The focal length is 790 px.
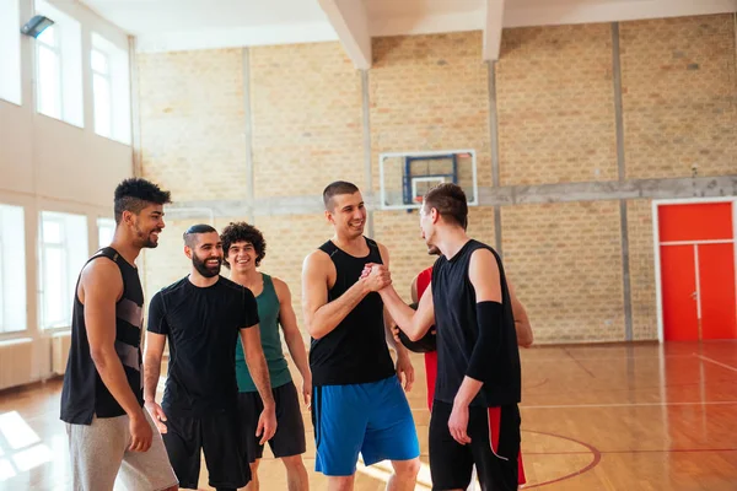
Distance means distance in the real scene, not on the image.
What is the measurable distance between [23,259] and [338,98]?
6.09 metres

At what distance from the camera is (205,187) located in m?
14.6

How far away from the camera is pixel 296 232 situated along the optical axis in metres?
14.3

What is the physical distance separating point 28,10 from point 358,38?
16.3 feet

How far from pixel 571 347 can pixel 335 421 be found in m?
10.7

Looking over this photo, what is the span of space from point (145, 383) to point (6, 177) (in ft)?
27.2

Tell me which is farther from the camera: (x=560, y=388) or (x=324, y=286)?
(x=560, y=388)

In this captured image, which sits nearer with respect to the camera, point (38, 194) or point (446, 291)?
point (446, 291)

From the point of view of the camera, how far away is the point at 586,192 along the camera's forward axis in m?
13.9

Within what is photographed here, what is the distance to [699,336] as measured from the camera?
13.9 meters

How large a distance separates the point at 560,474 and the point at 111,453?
330 cm

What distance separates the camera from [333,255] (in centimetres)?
362

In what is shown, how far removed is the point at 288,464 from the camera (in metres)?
4.12

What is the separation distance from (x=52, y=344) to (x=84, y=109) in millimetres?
3960

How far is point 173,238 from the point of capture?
1467 centimetres

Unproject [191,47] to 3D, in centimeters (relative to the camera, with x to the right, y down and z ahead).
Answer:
(-331, -370, 1471)

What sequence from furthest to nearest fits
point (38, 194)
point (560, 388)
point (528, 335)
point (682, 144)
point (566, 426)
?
point (682, 144) > point (38, 194) > point (560, 388) > point (566, 426) > point (528, 335)

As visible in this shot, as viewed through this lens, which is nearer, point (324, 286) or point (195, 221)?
point (324, 286)

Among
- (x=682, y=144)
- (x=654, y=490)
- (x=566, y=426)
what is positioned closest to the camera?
(x=654, y=490)

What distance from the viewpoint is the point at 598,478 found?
5090 millimetres

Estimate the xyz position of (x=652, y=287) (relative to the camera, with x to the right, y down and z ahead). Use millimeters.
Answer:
(4996, 745, 13867)

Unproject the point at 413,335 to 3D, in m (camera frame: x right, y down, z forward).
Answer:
(0.18, 0.37, 3.23)

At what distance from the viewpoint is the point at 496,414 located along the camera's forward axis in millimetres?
2846
